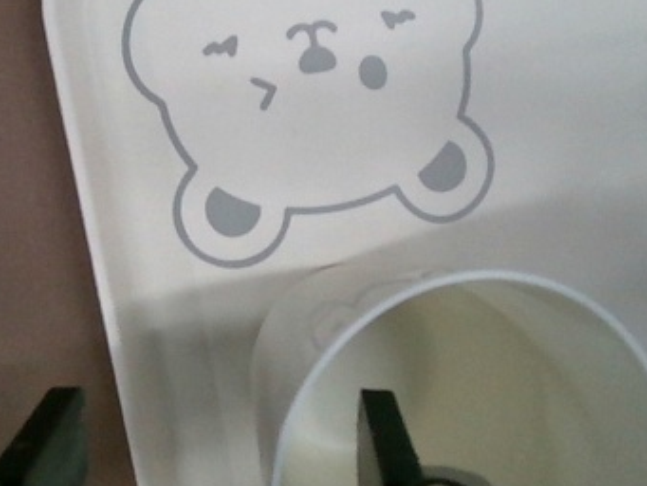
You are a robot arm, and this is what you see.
The scene depth at the cup at 469,437 is 21.0 cm.
From the viewpoint of this photo, the point at 46,384 is 19.6 cm away.
In the real scene, the point at 272,306 and the cup at 469,437 are separated by 6.4 cm, point to point.
As the crow flies, the point at 517,485 to the point at 46,384 is 12.4 cm.
The point at 517,485 lies at roughly 19.3 cm from the camera.
The image puts the point at 46,173 at a depth of 19.0 cm.
From where the picture was taken, the point at 131,350 is about 19.8 cm away.
Looking through the camera, the point at 296,295 is about 20.2 cm away.
